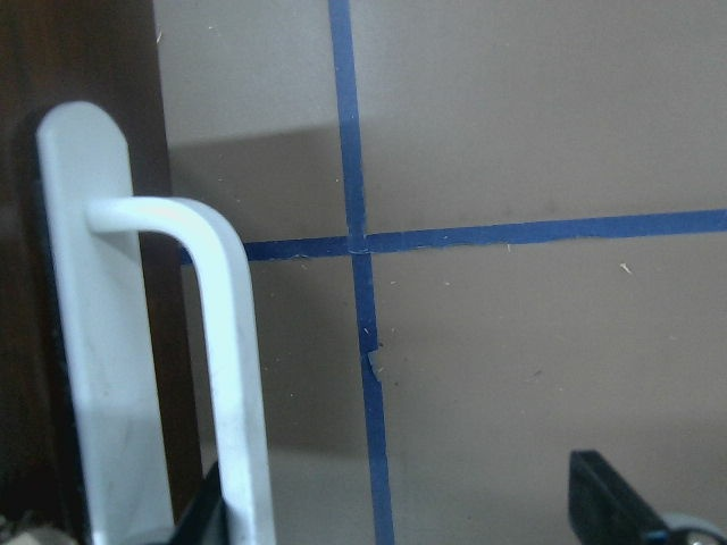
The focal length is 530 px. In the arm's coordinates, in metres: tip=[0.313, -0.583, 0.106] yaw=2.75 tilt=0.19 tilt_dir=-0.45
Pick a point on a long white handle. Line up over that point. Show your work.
Long white handle: at (97, 218)
Spot straight below the gripper: (430, 371)
Gap right in the picture: about -0.068 m
Gap up in the picture: about 0.075 m
Picture right, in the arm's axes = (cos(yaw), sin(yaw)) = (cos(2.75), sin(2.75)) = (-0.924, 0.382)
Picture up, in the arm's axes = (-sin(yaw), cos(yaw)) = (-0.382, -0.924)
Move = gap right * picture right + gap up * picture up = -0.068 * (-0.924, 0.382) + 0.075 * (-0.382, -0.924) = (0.034, -0.095) m
Goal = tip + move = (0.313, -0.583) + (0.034, -0.095) = (0.347, -0.678) m
Distance to move = sqrt(0.034^2 + (-0.095)^2) = 0.101 m
Lined up before moving (within 0.02 m)? 0.101 >= 0.02, so no
